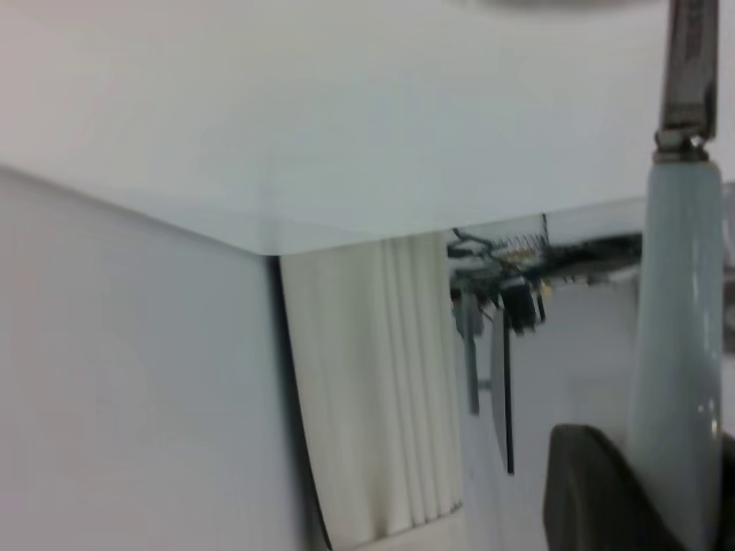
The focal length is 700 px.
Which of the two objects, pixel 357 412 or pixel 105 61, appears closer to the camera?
pixel 105 61

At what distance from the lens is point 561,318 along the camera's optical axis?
2.185 m

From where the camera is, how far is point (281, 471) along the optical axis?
0.721 m

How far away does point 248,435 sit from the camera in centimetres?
65.8

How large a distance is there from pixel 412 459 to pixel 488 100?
475 millimetres

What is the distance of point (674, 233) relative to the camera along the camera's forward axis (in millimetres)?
117

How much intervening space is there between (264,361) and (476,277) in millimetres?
1021

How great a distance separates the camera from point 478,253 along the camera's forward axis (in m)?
1.354

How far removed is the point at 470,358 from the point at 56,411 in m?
1.682

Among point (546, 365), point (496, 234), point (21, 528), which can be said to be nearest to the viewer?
point (21, 528)

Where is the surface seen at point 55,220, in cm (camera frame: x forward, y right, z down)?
(44.1, -19.1, -3.8)

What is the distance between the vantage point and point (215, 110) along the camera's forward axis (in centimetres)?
37.3

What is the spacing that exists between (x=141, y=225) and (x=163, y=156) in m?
0.117

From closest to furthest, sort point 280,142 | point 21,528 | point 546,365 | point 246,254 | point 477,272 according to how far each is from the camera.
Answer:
point 21,528, point 280,142, point 246,254, point 477,272, point 546,365

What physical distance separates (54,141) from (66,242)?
77mm

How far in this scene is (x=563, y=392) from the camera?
217.9cm

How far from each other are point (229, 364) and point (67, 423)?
224 millimetres

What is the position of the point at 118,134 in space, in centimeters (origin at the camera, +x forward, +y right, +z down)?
(39.2, -13.5, -8.2)

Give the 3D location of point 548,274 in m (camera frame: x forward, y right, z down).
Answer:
(1.643, 0.438, -0.017)

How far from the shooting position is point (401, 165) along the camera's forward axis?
0.497 metres

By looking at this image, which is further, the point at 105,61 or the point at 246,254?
the point at 246,254

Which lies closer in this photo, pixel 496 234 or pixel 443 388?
pixel 443 388

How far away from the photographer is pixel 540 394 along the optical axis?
7.138ft
